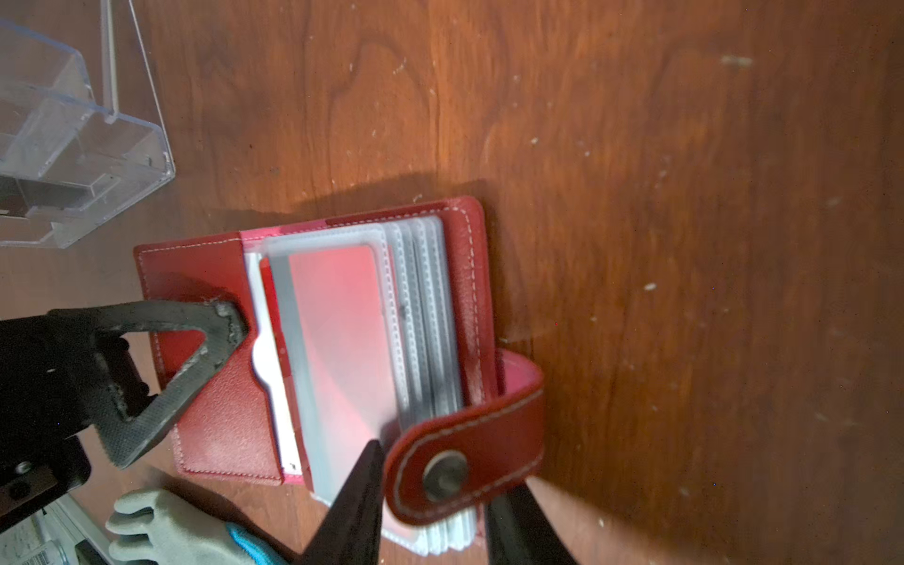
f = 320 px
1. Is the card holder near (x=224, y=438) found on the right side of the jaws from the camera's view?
No
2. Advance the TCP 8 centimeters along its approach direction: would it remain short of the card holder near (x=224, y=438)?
No
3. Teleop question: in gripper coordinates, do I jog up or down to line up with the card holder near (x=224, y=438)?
Down
